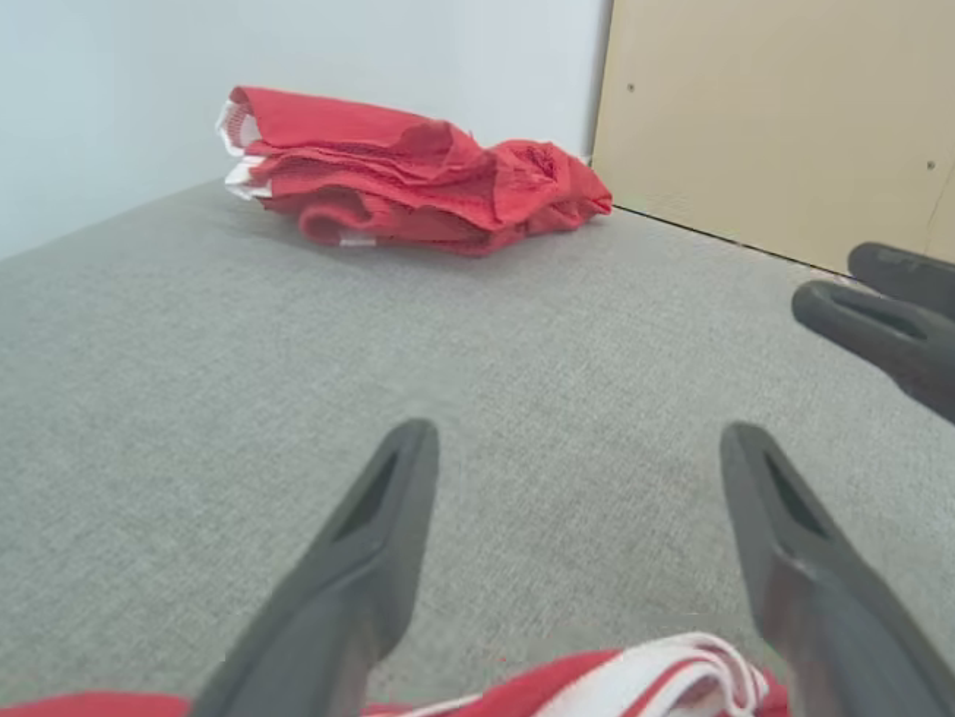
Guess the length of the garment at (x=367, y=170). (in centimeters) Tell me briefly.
Roughly 20.2 cm at its longest.

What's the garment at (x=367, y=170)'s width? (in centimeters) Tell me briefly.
I'd put it at 6.0 cm.

